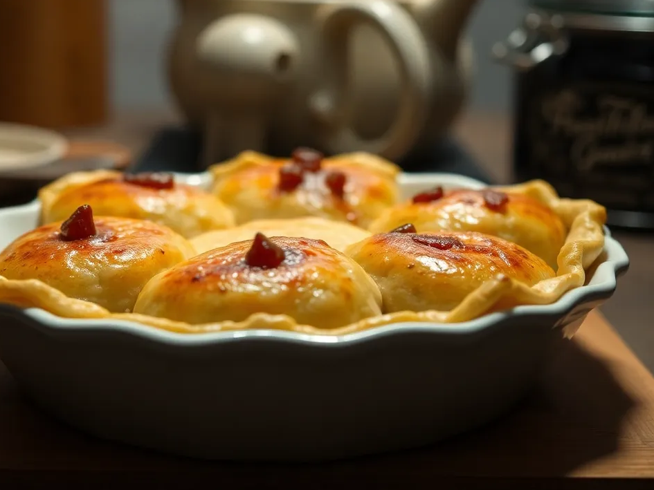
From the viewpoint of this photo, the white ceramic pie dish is 0.542 m away.
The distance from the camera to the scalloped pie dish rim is 0.541 m.
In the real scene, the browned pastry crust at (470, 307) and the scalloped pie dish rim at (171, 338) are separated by 0.113 m, point to point.
